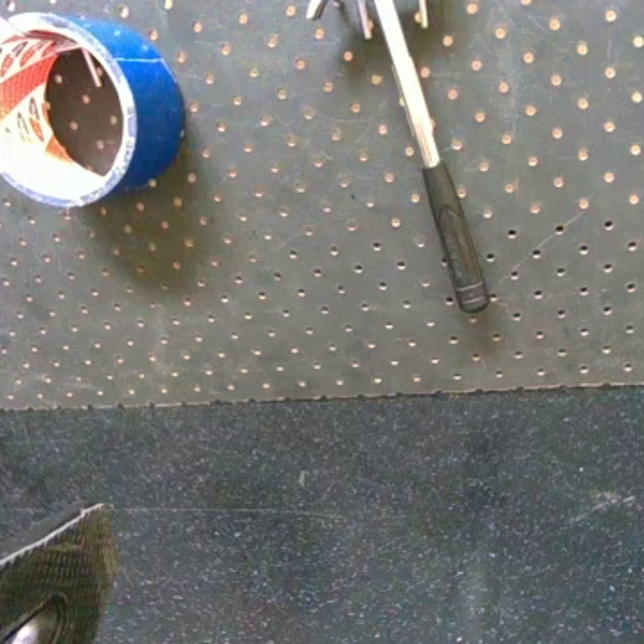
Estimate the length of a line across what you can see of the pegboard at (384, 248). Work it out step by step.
Physical size ≈ 20.5 cm
Endpoints: (384, 51), (384, 393)
Apparent size = 393 - 51 = 342 px
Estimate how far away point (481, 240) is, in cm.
33.5
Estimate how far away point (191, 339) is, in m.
0.398
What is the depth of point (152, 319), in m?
0.396
